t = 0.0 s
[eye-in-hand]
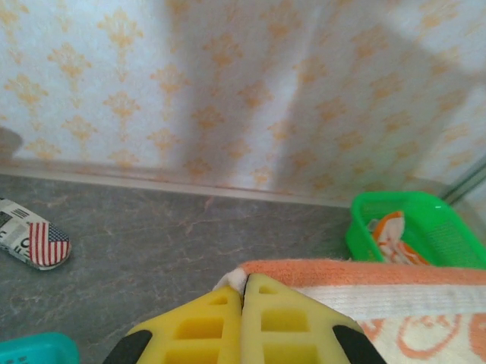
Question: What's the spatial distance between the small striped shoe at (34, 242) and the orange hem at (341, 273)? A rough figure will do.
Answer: About 0.46 m.

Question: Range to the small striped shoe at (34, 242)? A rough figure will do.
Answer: About 0.43 m from the camera.

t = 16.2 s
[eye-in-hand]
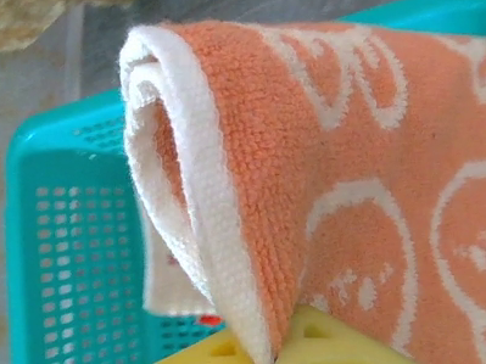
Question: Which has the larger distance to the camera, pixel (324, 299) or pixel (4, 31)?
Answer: Farther: pixel (4, 31)

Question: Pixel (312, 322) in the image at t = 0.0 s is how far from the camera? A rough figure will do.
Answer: Close to 0.07 m.

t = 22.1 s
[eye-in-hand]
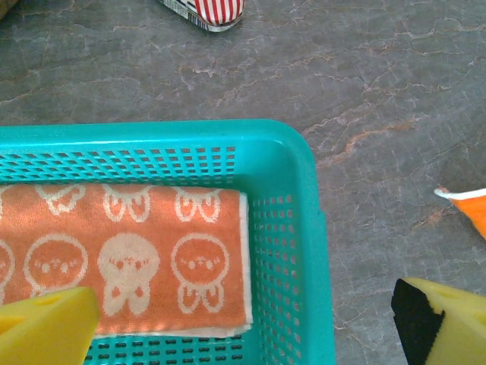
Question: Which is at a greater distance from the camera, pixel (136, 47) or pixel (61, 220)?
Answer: That would be pixel (136, 47).

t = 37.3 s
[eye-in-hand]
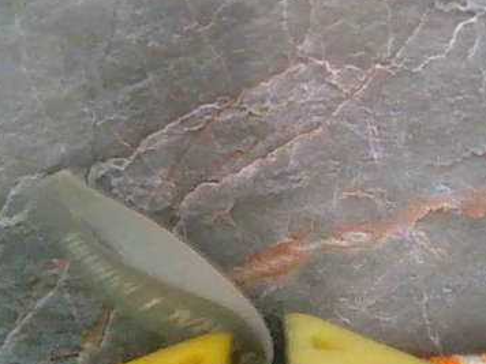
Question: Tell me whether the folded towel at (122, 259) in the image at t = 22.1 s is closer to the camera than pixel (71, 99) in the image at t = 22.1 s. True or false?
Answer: true

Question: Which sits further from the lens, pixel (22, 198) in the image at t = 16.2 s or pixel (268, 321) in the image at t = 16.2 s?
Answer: That's pixel (22, 198) in the image at t = 16.2 s.

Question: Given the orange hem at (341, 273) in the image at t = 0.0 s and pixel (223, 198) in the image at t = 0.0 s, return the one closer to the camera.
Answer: the orange hem at (341, 273) in the image at t = 0.0 s

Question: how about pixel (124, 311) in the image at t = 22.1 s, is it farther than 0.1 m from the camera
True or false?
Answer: true

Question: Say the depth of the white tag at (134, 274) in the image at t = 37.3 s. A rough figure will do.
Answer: About 0.09 m from the camera.

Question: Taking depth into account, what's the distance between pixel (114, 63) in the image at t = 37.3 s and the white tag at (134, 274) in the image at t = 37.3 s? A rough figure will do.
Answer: 0.03 m or so.

